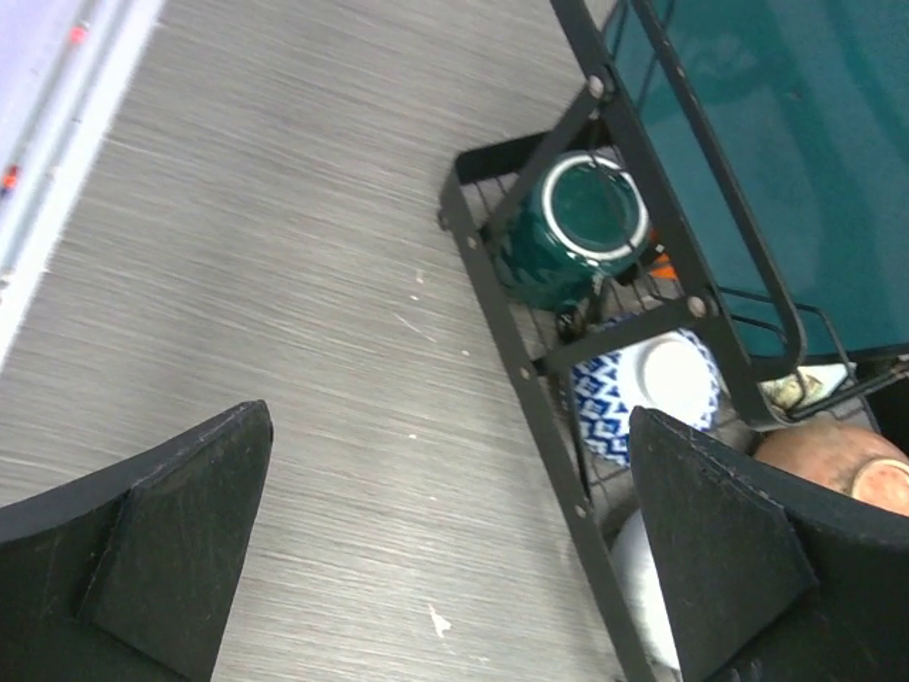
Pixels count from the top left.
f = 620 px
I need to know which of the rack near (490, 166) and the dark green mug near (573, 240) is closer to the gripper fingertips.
the dark green mug
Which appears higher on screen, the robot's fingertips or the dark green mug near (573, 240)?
the dark green mug near (573, 240)
